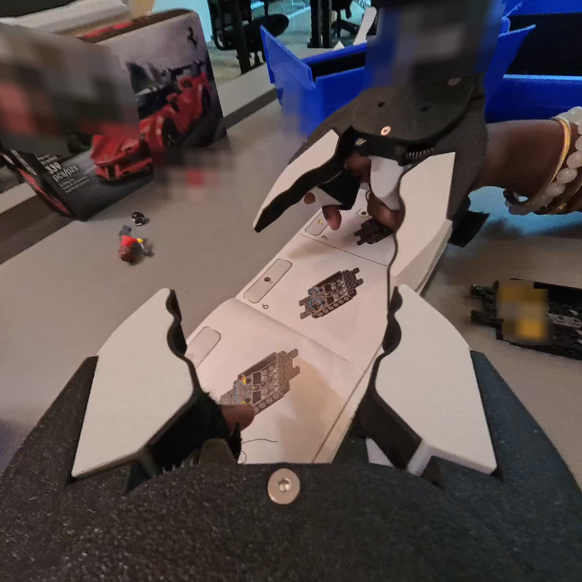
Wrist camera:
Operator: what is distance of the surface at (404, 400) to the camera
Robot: 0.069 meters
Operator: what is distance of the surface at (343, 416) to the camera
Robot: 0.163 meters
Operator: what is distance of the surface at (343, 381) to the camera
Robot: 0.176 meters
